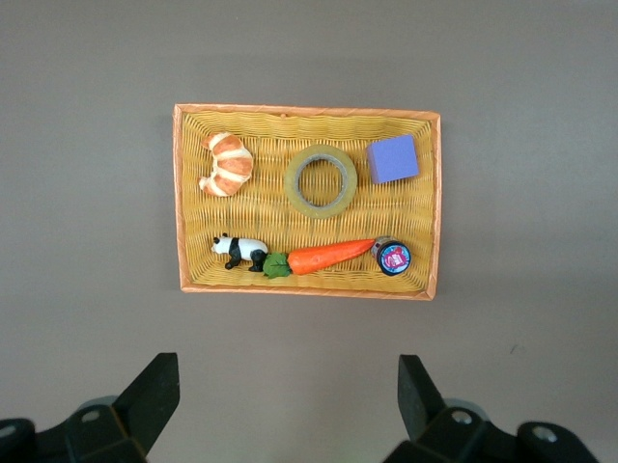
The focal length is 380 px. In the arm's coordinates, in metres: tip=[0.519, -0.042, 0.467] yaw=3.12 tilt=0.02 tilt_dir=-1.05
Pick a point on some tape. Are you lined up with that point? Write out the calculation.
Tape: pixel (329, 153)
Going straight down, the gripper lands at: (309, 255)
Error right in the picture ≈ 0.035 m
Error up in the picture ≈ 0.157 m
Picture right, in the arm's axes = (cos(yaw), sin(yaw)) = (cos(3.12), sin(3.12)) = (-1.000, 0.022)
Picture up, in the arm's axes = (-sin(yaw), cos(yaw)) = (-0.022, -1.000)
Move = error right · picture right + error up · picture up = 0.035 · (-1.000, 0.022) + 0.157 · (-0.022, -1.000) = (-0.038, -0.156) m
New position = tip + move = (0.519, -0.042) + (-0.038, -0.156) = (0.481, -0.198) m
Distance to move = √((-0.038)² + (-0.156)²) = 0.161 m
Lined up (within 0.02 m)? 0.161 ≥ 0.02, so no
